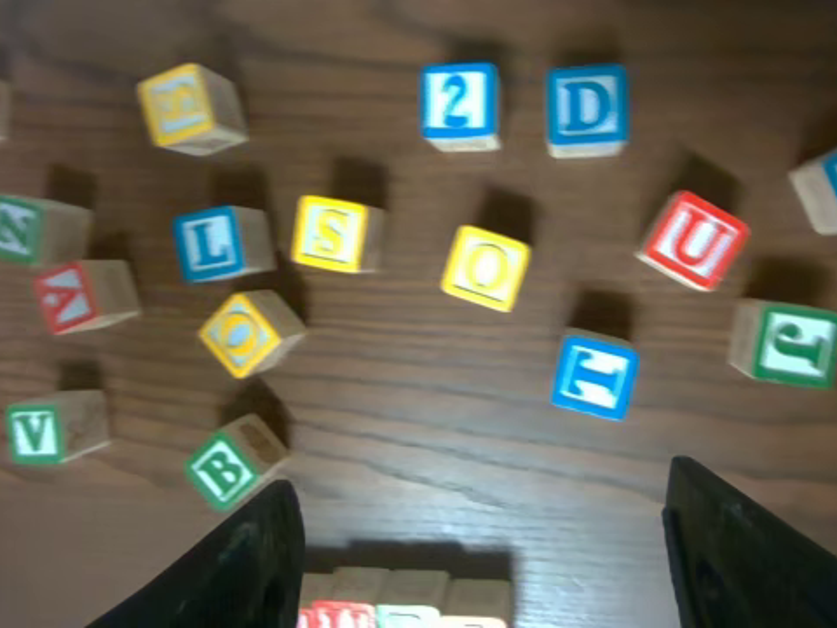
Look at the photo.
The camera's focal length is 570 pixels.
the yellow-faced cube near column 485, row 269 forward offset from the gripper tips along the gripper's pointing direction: 151 mm
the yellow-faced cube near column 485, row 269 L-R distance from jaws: right 7 mm
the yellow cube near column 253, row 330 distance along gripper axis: 156 mm
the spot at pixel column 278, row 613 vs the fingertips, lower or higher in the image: lower
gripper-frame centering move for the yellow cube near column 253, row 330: left 98 mm, down 43 mm
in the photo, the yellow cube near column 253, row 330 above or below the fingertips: above
